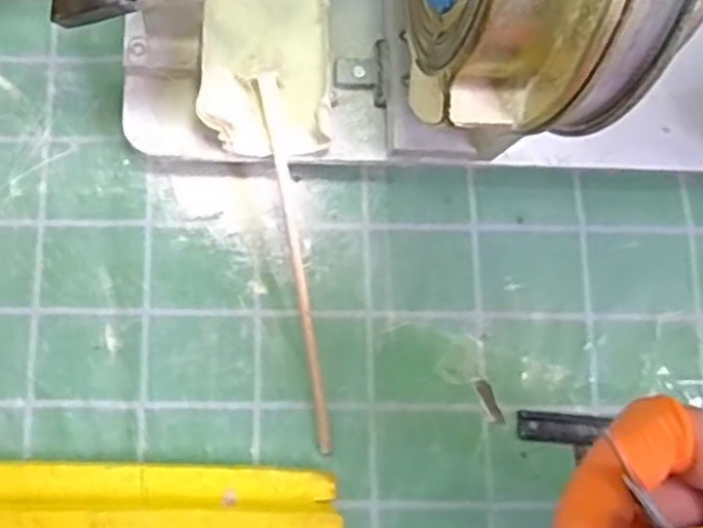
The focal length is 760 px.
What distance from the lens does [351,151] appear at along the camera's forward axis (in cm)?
32.5

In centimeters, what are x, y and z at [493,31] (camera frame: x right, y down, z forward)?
(3.3, -5.6, 18.7)

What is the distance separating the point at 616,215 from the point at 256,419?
184mm

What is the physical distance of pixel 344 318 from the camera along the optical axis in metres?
0.335

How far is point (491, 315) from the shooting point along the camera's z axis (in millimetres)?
348

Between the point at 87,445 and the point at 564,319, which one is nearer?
the point at 87,445

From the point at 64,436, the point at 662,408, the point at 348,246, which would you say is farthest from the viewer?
the point at 348,246

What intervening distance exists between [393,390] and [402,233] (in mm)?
68

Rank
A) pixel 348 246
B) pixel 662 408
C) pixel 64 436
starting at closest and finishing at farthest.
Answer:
1. pixel 662 408
2. pixel 64 436
3. pixel 348 246

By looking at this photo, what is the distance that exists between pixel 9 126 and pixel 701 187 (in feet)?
1.026

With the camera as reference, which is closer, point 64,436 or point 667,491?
point 667,491

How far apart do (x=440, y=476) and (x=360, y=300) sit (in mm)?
78

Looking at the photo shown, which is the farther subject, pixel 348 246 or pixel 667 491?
pixel 348 246

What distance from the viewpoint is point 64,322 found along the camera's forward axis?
31.1cm

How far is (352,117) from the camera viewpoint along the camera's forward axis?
32.6 centimetres

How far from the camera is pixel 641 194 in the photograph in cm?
36.8

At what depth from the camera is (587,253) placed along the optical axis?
14.19 inches

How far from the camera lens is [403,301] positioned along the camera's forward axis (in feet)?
1.122

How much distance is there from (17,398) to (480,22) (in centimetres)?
23.5

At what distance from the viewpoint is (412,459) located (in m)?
0.333

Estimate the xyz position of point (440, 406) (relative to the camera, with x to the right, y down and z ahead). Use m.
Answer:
(0.035, 0.059, 0.339)

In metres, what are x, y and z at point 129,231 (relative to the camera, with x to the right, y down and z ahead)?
(-0.097, -0.014, 0.321)

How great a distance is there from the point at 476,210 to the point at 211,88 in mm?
129
